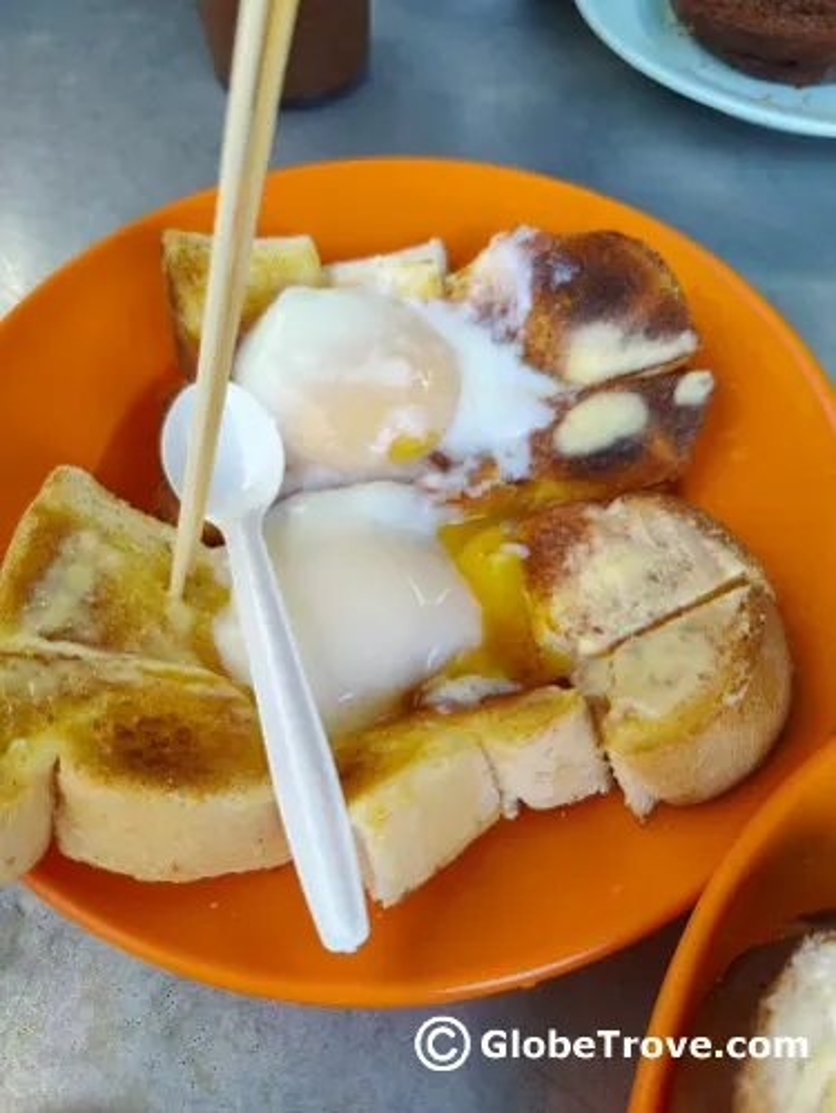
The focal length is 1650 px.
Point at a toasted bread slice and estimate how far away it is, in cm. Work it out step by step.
Pixel: (594, 447)
Opposite edges: (446, 502), (710, 398)
Size in the image = √((710 − 446)² + (502 − 398)²) = 284 px
Physical size ≈ 6.4 cm
Distance = focal length × physical size / size in the image = 1650 × 6.4 / 284 = 37.2 cm
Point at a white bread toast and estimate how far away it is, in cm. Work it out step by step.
Pixel: (551, 340)
Opposite edges: (163, 259), (707, 398)
Size in the image = √((707 − 163)² + (398 − 259)²) = 561 px
Physical size ≈ 12.8 cm
Distance = focal length × physical size / size in the image = 1650 × 12.8 / 561 = 37.6 cm
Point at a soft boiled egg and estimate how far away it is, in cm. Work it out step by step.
Pixel: (389, 384)
Opposite edges: (237, 357), (551, 413)
Size in the image = √((551 − 237)² + (413 − 357)²) = 319 px
Physical size ≈ 7.2 cm
Distance = focal length × physical size / size in the image = 1650 × 7.2 / 319 = 37.2 cm
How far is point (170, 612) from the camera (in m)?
0.347
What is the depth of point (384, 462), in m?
0.376
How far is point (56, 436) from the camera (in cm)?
37.6
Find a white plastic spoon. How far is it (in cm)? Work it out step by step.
Pixel: (275, 661)
Opposite edges: (190, 389), (346, 946)
Size in the image = √((346 − 190)² + (946 − 389)²) = 578 px
Physical size ≈ 11.1 cm
Distance = focal length × physical size / size in the image = 1650 × 11.1 / 578 = 31.7 cm
